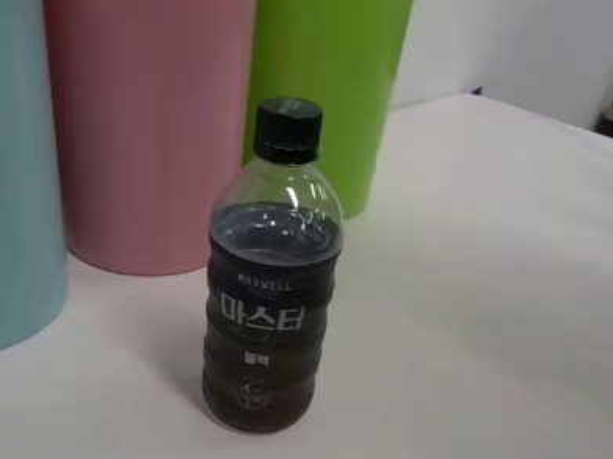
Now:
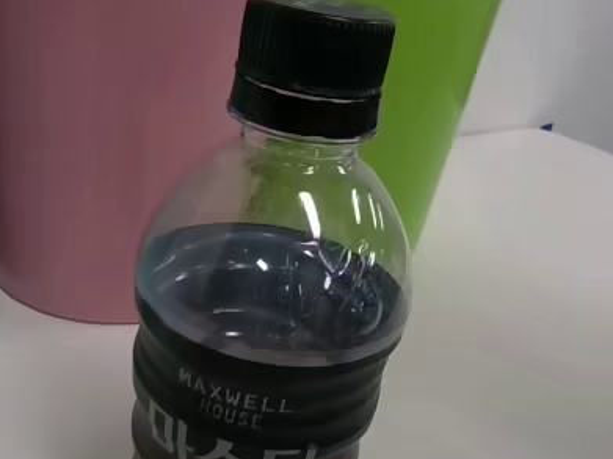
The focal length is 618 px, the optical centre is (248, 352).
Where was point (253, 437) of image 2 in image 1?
[275, 304]
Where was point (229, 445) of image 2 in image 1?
[264, 309]
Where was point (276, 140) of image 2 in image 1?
[275, 166]
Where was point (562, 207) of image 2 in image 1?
[481, 162]
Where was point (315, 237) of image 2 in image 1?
[296, 207]
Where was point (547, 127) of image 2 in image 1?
[477, 91]
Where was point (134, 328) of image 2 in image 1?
[174, 277]
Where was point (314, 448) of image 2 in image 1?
[303, 308]
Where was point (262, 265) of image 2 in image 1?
[272, 223]
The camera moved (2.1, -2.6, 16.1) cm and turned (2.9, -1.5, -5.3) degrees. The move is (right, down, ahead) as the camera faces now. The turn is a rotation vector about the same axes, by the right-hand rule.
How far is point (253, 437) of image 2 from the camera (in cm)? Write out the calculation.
In image 1: (275, 304)
Lens distortion: small
Corrected for the turn = (275, 304) rotated by (-2.9, 1.5, 5.3) degrees = (294, 339)
Shift in y = 339 - 437 = -98 px
Pixels from centre = 339 - 352 = -13 px
Depth = (focal length * move down - pixels from centre * move ahead) / shift = (618 * (-2.6) - (-13) * 16.1) / (-98) = (-1606.8 - (-209.3)) / (-98) = -1397.5 / (-98) = 14.3 cm
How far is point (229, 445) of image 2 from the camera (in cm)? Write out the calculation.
In image 1: (264, 309)
Lens distortion: small
Corrected for the turn = (264, 309) rotated by (-2.9, 1.5, 5.3) degrees = (283, 343)
Shift in y = 343 - 445 = -102 px
Pixels from centre = 343 - 352 = -9 px
Depth = (focal length * move down - pixels from centre * move ahead) / shift = (618 * (-2.6) - (-9) * 16.1) / (-102) = (-1606.8 - (-144.9)) / (-102) = -1461.9 / (-102) = 14.3 cm
